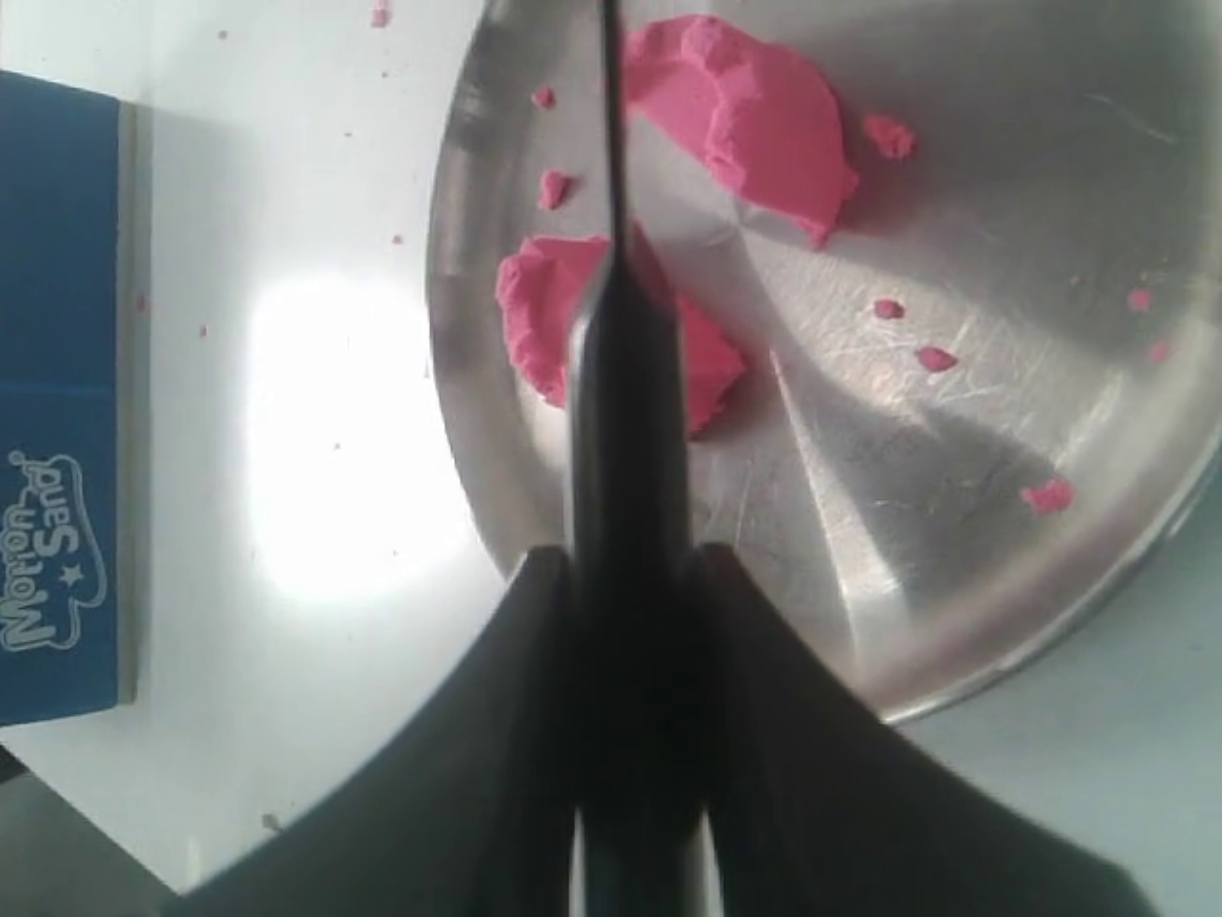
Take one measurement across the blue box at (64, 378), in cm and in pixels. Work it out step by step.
Physical size ≈ 37.7 cm
Endpoints: (64, 88), (64, 715)
Size in the image = 715 − 88 = 627 px
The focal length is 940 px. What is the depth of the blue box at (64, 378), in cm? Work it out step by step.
Distance from the camera = focal length × physical size ÷ size in the image = 940 × 37.7 ÷ 627 = 56.5 cm
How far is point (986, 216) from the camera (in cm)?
20.6
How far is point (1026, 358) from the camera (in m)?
0.197
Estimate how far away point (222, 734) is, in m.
0.467
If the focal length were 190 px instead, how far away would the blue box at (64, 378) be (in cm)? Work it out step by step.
Distance from the camera = focal length × physical size ÷ size in the image = 190 × 37.7 ÷ 627 = 11.4 cm
